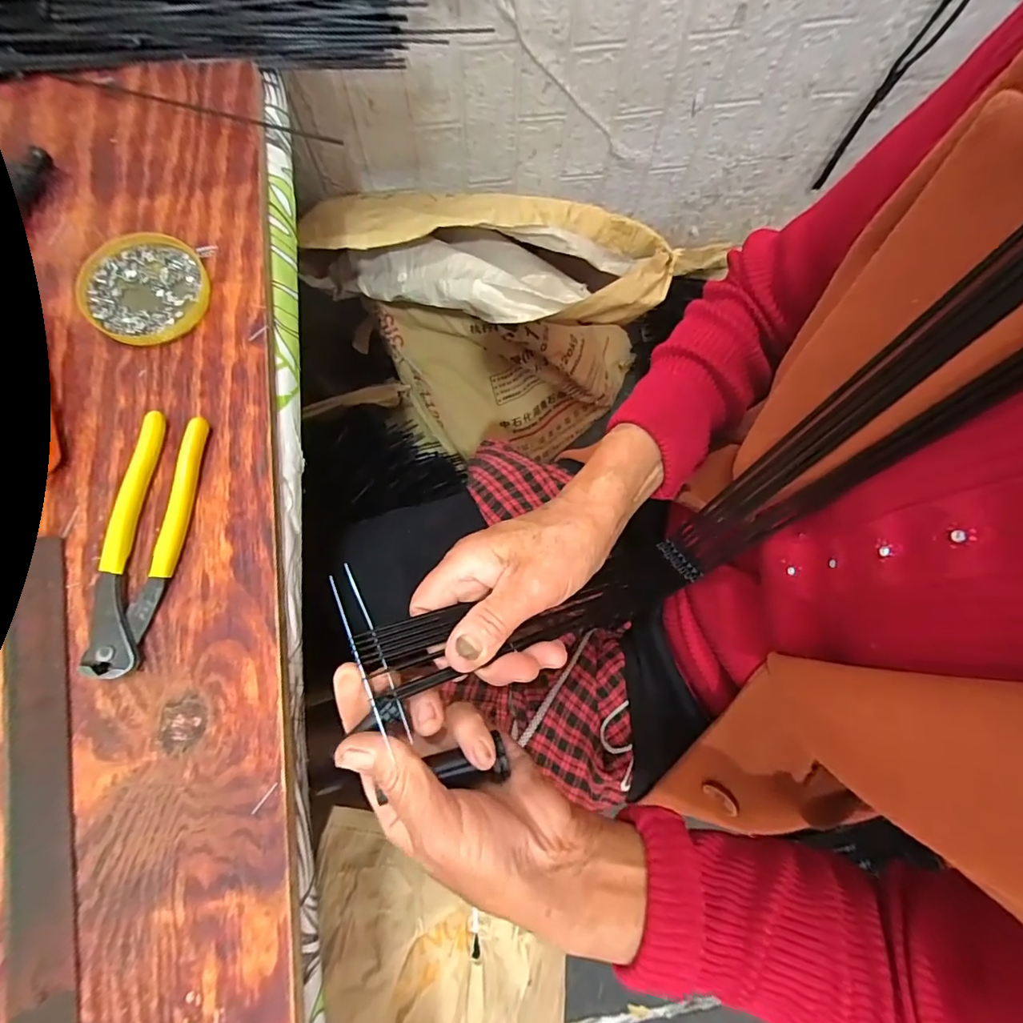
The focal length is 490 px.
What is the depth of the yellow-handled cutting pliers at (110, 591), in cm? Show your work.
Opposite edges: (192, 418), (118, 679)
Actual span across the line of sight ≈ 17.3 cm
Span in pixels = √((192 - 118)² + (679 - 418)²) = 271 px
Distance = focal length · actual span / span in pixels = 490 · 17.3 / 271 = 31.3 cm
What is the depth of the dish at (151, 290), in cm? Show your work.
Opposite edges: (75, 290), (211, 290)
Actual span across the line of sight ≈ 9.8 cm
Span in pixels = 211 - 75 = 136 px
Distance = focal length · actual span / span in pixels = 490 · 9.8 / 136 = 35.3 cm
